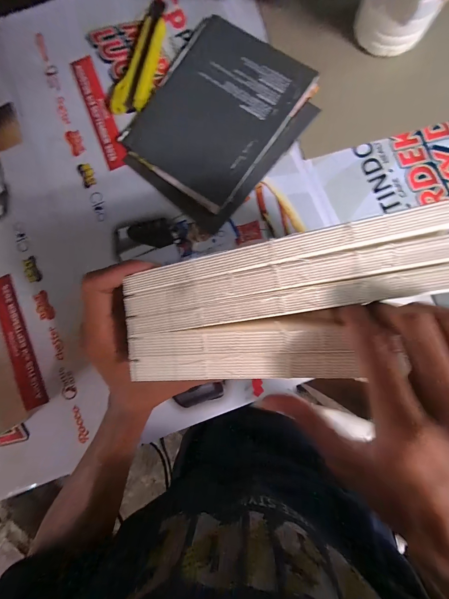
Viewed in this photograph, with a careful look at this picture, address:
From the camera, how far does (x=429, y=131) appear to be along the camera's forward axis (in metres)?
0.34

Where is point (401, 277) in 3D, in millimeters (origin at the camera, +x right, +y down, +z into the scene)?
(110, -14, 167)

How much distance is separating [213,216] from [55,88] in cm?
29.3

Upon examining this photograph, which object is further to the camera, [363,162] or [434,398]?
[363,162]

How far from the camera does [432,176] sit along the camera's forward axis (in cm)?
32.9

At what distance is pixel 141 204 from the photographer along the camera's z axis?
1.124 ft

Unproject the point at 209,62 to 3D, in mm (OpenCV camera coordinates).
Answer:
(-20, -311, 342)

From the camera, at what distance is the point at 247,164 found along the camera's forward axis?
32.7 centimetres

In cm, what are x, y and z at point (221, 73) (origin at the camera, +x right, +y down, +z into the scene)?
(-0.5, -29.4, 34.0)

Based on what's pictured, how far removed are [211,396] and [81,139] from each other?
0.38m

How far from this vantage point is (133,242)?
1.114ft

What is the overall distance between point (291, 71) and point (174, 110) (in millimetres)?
158

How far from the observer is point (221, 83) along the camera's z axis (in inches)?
13.34

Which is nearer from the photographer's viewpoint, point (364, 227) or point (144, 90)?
point (364, 227)

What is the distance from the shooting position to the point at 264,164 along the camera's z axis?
0.33 m

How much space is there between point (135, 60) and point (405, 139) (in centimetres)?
36.5

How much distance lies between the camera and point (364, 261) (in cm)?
16.8

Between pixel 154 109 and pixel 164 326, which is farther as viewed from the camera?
pixel 154 109

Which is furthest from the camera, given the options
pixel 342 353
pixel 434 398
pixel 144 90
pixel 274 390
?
pixel 144 90

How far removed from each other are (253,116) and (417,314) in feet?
1.03

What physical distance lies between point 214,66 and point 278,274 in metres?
0.34

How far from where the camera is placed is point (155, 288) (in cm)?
17.3

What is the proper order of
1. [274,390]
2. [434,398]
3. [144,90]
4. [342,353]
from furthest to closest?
[144,90] > [274,390] > [342,353] > [434,398]
